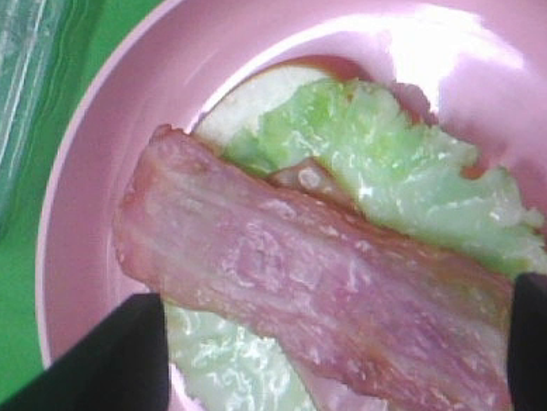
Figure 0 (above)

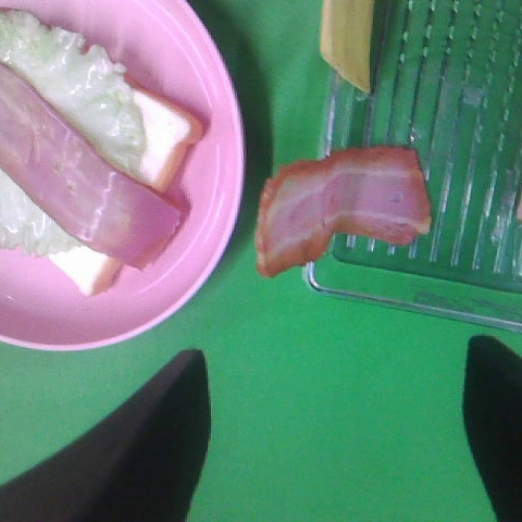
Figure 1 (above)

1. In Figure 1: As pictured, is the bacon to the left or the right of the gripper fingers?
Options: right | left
left
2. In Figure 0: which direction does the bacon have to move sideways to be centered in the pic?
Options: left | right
left
